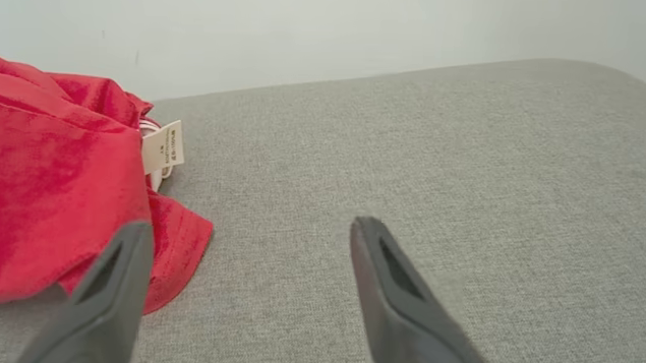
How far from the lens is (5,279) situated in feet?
0.621

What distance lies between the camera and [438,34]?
0.642 m

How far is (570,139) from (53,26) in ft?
1.816

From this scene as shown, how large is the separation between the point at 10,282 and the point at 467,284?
0.658 ft

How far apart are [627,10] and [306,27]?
15.47 inches

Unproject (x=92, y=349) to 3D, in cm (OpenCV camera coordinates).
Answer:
(-3.8, 2.7, 7.6)

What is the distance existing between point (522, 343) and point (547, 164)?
0.145m

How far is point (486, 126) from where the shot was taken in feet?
1.200

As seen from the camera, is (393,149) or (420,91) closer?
(393,149)

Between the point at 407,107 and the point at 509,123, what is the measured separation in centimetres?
7.4

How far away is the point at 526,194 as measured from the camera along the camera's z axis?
0.293 m

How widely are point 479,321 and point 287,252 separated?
0.315 feet

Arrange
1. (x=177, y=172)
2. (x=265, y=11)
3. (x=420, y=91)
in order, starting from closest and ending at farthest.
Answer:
(x=177, y=172)
(x=420, y=91)
(x=265, y=11)

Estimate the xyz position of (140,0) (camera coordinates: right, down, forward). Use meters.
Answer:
(-0.211, -0.211, 0.575)

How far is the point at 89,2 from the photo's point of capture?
56.6cm

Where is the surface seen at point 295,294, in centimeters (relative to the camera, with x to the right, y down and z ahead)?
(-1.3, 5.3, 23.2)

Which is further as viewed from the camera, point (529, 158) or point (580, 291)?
point (529, 158)

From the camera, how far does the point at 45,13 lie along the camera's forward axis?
22.25 inches

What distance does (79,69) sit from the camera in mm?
600

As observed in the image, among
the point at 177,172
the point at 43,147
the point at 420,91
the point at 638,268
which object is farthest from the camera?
the point at 420,91

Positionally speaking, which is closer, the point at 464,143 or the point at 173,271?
the point at 173,271

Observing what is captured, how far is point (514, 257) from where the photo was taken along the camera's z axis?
9.87 inches

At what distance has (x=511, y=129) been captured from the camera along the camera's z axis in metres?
0.362
